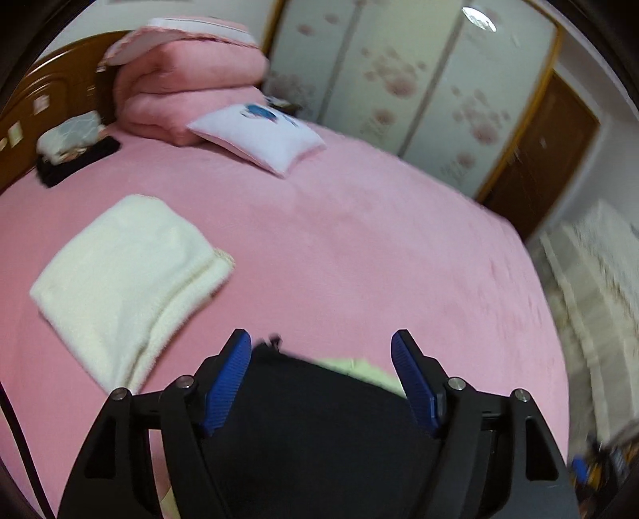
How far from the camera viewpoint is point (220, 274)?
360 mm

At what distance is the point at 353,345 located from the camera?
358mm

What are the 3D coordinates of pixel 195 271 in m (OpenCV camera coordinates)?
(-0.179, 0.000, 0.327)

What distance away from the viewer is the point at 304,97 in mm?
1506

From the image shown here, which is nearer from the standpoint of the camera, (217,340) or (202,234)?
(217,340)

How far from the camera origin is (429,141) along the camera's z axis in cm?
140.8

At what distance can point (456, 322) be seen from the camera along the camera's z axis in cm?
44.5

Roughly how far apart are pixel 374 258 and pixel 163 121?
0.74m

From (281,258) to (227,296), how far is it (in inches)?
5.03

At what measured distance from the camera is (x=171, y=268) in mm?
314

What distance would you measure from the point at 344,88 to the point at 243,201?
1.44 meters

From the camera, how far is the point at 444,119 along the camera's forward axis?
1255 millimetres

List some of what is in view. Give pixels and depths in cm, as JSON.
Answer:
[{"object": "folded pink quilt", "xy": [188, 96], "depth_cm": 56.1}, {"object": "folded cream blanket", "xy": [124, 276], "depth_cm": 27.4}, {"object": "pink bed", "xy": [360, 248], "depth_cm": 52.5}, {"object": "white pillow", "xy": [260, 136], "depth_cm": 59.8}]

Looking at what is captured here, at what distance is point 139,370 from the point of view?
21.9cm

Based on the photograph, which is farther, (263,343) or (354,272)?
(354,272)

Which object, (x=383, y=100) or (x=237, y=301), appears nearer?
(x=237, y=301)

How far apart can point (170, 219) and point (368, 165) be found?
75.8 cm

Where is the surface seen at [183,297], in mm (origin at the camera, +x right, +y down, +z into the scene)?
(-180, 35, 292)
